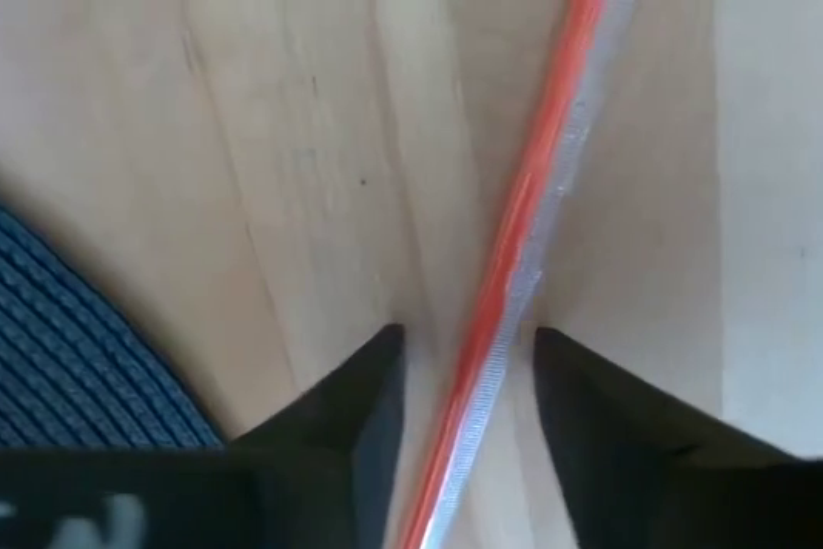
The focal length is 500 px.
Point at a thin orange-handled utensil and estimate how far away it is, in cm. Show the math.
Position in the image: (523, 232)
Endpoints: (487, 267), (536, 284)
Size in pixels = √((536 − 487)² + (284 − 267)²) = 52 px
Real size ≈ 1.1 cm
Depth = focal length × real size / size in pixels = 500 × 1.1 / 52 = 10.6 cm
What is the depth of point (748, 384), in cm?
11.4
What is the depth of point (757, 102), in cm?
9.8
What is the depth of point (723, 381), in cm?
11.3
